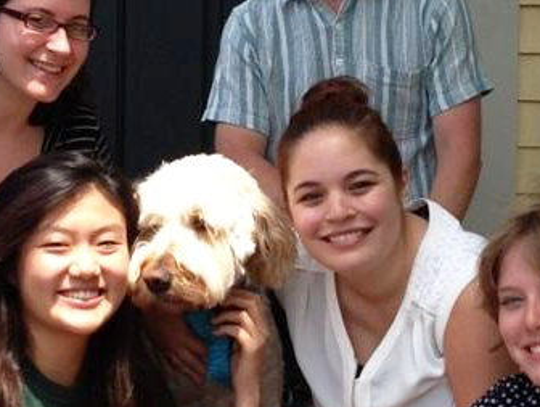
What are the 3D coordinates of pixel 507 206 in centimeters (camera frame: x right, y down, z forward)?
(78, 1, 470)

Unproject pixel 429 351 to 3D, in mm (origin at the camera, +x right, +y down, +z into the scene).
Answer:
(297, 275, 2631)

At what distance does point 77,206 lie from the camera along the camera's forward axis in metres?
2.37

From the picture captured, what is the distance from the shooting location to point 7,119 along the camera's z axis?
302cm

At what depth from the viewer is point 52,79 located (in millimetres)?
2920

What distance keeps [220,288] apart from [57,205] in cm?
41

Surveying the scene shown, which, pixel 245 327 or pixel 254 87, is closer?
pixel 245 327

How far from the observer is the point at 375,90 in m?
3.81

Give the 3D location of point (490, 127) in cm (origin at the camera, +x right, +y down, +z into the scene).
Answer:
(73, -25, 470)

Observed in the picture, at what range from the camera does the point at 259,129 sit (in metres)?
3.77

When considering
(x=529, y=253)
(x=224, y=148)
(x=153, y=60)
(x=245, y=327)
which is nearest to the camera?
(x=529, y=253)

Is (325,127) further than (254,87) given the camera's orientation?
No

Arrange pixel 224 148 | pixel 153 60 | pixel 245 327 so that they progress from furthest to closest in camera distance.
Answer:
1. pixel 153 60
2. pixel 224 148
3. pixel 245 327

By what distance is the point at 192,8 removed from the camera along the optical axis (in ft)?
15.5

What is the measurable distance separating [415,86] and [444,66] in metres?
0.09

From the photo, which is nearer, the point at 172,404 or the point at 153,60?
the point at 172,404

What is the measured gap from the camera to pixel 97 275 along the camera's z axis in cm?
237

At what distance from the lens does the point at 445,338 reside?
8.48ft

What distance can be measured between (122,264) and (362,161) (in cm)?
48

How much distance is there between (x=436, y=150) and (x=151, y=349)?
51.2 inches

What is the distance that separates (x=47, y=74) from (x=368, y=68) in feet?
3.80

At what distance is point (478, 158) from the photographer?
12.2ft

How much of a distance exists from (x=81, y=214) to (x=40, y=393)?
32cm
